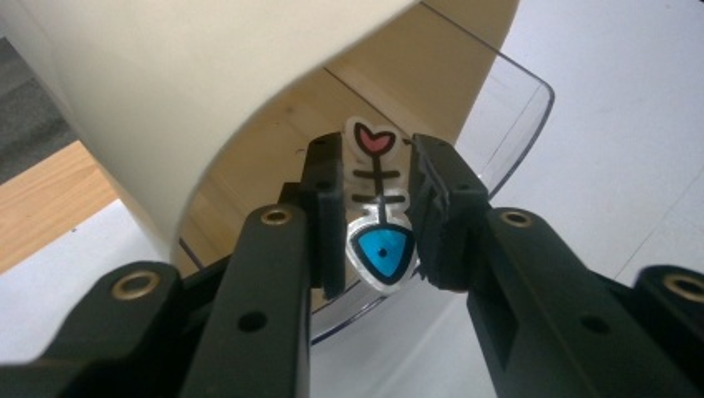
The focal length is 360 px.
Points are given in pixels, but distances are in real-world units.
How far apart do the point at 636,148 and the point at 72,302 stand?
0.455 metres

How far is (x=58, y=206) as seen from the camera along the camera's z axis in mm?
288

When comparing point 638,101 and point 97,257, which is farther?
point 638,101

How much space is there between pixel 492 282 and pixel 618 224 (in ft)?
0.868

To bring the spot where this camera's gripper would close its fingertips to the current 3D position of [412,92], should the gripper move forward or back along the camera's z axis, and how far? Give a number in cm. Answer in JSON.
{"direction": "forward", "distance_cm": 7.3}

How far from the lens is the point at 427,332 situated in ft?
0.796

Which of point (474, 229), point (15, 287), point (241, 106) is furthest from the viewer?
point (15, 287)

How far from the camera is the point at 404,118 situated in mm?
201

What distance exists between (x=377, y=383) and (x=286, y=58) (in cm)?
22.1

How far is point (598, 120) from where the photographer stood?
31.4 cm

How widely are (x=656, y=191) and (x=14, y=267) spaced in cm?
49.4

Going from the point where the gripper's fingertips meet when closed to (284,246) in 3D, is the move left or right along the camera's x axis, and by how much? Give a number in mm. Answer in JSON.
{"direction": "left", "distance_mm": 17}

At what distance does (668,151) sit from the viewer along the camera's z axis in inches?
11.78

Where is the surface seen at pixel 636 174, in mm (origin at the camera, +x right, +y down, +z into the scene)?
(231, -20, 290)

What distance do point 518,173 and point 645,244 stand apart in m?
0.102

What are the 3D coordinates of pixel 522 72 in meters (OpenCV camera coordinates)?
(0.161, -0.121, 0.340)

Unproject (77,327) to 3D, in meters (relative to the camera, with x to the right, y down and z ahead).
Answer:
(-0.038, 0.018, 0.050)

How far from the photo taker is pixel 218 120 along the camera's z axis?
6.2 cm

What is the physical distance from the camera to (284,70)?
6.2 centimetres

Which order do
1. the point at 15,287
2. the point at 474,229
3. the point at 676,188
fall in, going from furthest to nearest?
the point at 676,188, the point at 15,287, the point at 474,229

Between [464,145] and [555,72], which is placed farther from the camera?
[555,72]

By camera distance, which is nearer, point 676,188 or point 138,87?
point 138,87

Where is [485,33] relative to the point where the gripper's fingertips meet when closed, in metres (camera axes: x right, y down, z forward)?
(0.043, -0.055, 0.021)

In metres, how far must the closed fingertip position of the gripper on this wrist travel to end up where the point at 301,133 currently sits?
0.194

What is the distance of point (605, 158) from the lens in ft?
0.976

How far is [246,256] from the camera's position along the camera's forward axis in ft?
0.211

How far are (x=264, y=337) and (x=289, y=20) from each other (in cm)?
5.4
